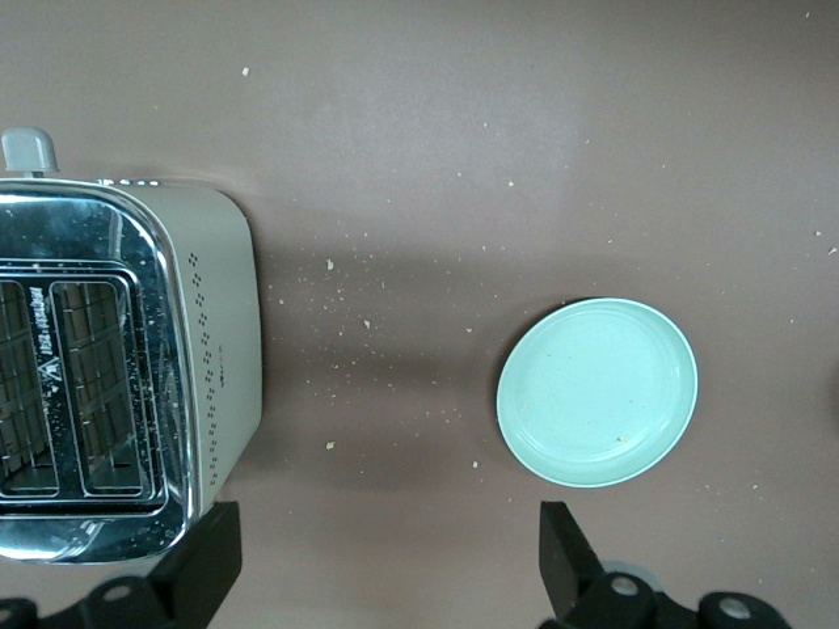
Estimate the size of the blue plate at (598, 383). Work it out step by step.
Actual size ≈ 20.1 cm
Edge pixels: (497, 393), (696, 393)
Apparent size = 696 - 497 = 199 px
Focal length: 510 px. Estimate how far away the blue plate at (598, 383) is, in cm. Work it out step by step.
Distance from the camera = focal length * actual size / apparent size = 510 * 20.1 / 199 = 51.5 cm
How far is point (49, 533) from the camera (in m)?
0.324
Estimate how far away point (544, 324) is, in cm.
48.2
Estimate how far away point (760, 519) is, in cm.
56.9
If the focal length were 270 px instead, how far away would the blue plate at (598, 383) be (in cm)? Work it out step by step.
Distance from the camera = focal length * actual size / apparent size = 270 * 20.1 / 199 = 27.3 cm
